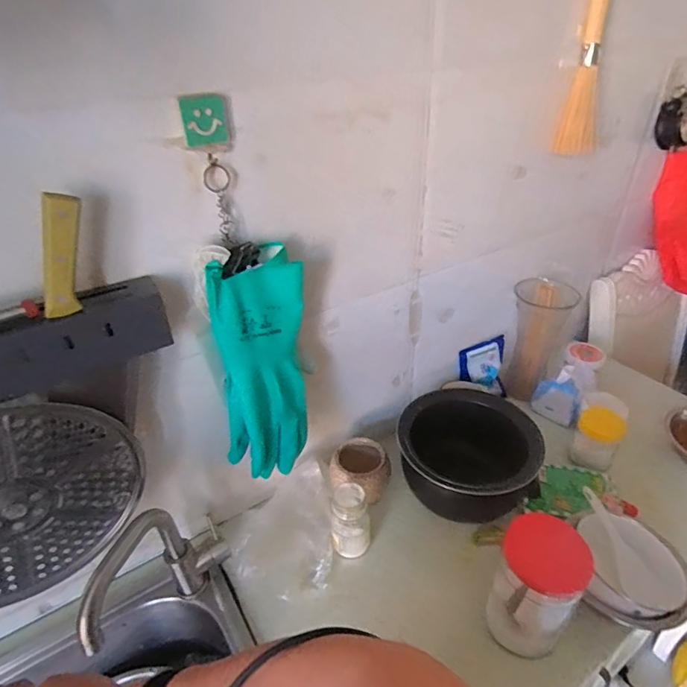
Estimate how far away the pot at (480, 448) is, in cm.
79.7
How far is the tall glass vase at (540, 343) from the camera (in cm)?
96.6
